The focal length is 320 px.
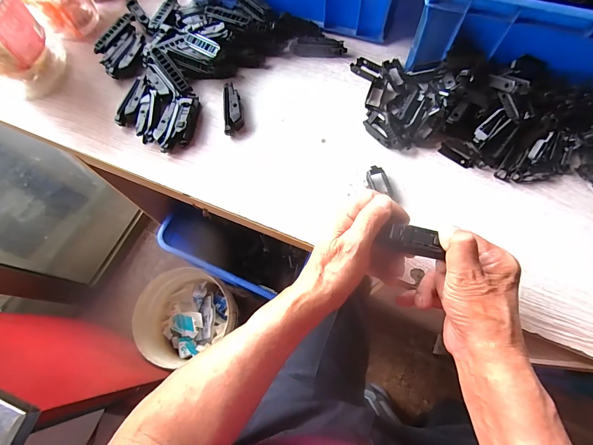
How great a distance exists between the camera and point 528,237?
36.4 cm

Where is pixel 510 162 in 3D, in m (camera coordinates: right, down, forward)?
(0.261, -0.074, 0.385)

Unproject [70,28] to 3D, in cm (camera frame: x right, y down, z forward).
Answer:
(-33.6, -28.9, 47.0)

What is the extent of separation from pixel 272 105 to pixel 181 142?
13.2 centimetres

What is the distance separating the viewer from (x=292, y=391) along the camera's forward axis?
0.47 m

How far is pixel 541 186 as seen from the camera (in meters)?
0.39

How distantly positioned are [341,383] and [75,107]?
0.59 m

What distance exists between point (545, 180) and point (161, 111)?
0.50 metres

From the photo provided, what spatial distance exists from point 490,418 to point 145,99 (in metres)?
0.51

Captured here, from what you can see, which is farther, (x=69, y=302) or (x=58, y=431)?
(x=69, y=302)

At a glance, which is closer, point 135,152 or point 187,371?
point 187,371

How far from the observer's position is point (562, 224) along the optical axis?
0.37 metres

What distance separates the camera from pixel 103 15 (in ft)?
1.67

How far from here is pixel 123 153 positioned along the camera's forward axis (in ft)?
1.35

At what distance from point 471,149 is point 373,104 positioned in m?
0.14

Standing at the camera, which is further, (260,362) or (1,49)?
(1,49)

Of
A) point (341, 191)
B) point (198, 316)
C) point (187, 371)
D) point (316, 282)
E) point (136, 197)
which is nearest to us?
point (316, 282)

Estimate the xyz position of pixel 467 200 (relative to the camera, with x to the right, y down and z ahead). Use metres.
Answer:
(0.208, -0.027, 0.384)

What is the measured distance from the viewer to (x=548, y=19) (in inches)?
12.96

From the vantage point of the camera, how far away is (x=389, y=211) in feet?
0.94

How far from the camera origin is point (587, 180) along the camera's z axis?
38.4 centimetres

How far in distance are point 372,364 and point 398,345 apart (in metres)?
0.10

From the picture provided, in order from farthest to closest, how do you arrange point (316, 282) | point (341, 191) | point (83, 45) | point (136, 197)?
1. point (136, 197)
2. point (83, 45)
3. point (341, 191)
4. point (316, 282)
